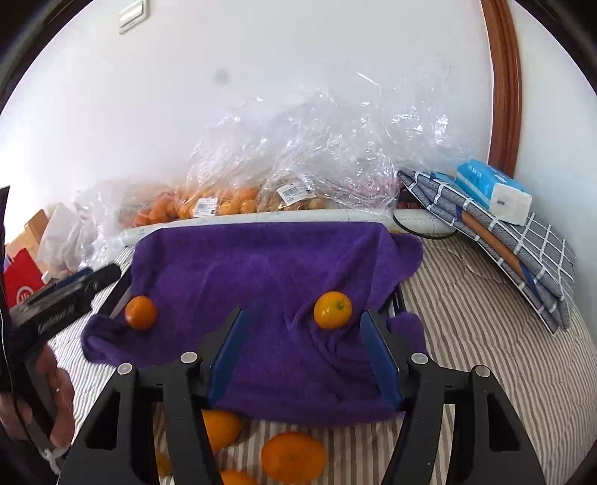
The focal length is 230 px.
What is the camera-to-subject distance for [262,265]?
0.27 m

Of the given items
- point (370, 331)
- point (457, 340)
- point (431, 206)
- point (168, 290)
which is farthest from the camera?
point (431, 206)

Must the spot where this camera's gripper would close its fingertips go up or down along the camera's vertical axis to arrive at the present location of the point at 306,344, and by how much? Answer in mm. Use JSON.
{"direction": "down", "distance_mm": 40}

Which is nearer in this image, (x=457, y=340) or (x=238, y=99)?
(x=457, y=340)

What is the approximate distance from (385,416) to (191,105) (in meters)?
0.54

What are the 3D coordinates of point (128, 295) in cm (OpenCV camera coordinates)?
(-23.5, 5.6, 24.1)

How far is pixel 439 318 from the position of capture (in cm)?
19.6

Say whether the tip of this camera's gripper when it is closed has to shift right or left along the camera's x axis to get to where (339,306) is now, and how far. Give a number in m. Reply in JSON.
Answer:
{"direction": "right", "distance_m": 0.029}

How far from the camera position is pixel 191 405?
5.1cm

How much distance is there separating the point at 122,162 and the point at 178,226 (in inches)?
12.73

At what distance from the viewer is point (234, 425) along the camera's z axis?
12.6 centimetres

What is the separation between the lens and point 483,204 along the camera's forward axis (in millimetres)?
263

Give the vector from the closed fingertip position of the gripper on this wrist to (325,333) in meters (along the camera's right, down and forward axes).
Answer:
(0.019, 0.033, 0.062)

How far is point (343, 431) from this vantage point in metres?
0.13

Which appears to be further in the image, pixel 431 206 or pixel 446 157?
pixel 446 157

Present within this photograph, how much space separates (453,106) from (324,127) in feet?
1.00

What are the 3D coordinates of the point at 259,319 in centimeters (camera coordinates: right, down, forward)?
(-4.1, 6.4, 21.3)

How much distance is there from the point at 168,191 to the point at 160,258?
0.691ft

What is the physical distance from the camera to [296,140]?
13.67 inches

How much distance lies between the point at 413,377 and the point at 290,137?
379 millimetres

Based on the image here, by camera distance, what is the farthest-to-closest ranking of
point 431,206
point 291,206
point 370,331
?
1. point 291,206
2. point 431,206
3. point 370,331

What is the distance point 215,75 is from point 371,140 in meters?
0.32

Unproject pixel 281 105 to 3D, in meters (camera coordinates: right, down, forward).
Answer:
(-0.038, -0.270, 0.354)

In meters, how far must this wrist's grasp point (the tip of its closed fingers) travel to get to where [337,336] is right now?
0.07

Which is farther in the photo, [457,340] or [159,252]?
[159,252]

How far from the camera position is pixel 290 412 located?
0.404 ft

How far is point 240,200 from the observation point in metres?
0.36
